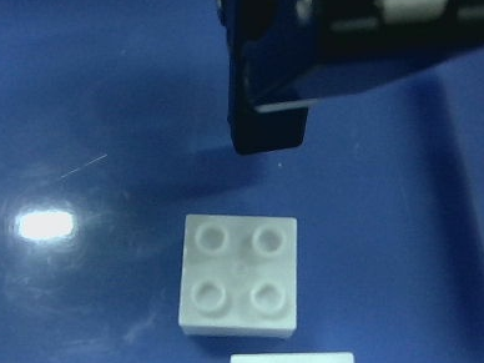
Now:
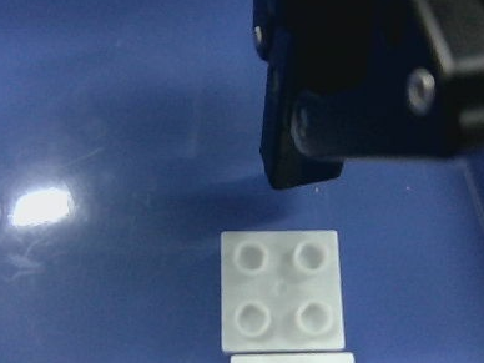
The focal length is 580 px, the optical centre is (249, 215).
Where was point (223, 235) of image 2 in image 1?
[188, 217]
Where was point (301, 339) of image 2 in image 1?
[255, 317]
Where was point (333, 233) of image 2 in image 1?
[292, 220]
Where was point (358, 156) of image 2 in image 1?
moved
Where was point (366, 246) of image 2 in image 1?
[325, 234]
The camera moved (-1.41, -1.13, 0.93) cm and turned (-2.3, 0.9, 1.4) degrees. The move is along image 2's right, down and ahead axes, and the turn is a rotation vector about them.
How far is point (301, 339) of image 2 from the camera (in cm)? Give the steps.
In image 1: (255, 317)
Lens distortion: small
Corrected for the turn = (255, 317) rotated by (2.3, -0.9, -1.4) degrees = (248, 293)
Disparity in x = 248 − 301 = -53 px
Pixels from centre = 248 − 249 = -1 px
Depth = (focal length × move right − pixels from centre × move ahead) / disparity = (580 × (-1.41) − (-1) × 0.93) / (-53) = (-817.8 − (-0.93)) / (-53) = -816.87 / (-53) = 15.4 cm
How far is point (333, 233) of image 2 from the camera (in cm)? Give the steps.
In image 1: (292, 220)
Lens distortion: small
Corrected for the turn = (292, 220) rotated by (2.3, -0.9, -1.4) degrees = (283, 196)
Disparity in x = 283 − 333 = -50 px
Pixels from centre = 283 − 249 = 34 px
Depth = (focal length × move right − pixels from centre × move ahead) / disparity = (580 × (-1.41) − 34 × 0.93) / (-50) = (-817.8 − 31.62) / (-50) = -849.42 / (-50) = 17.0 cm
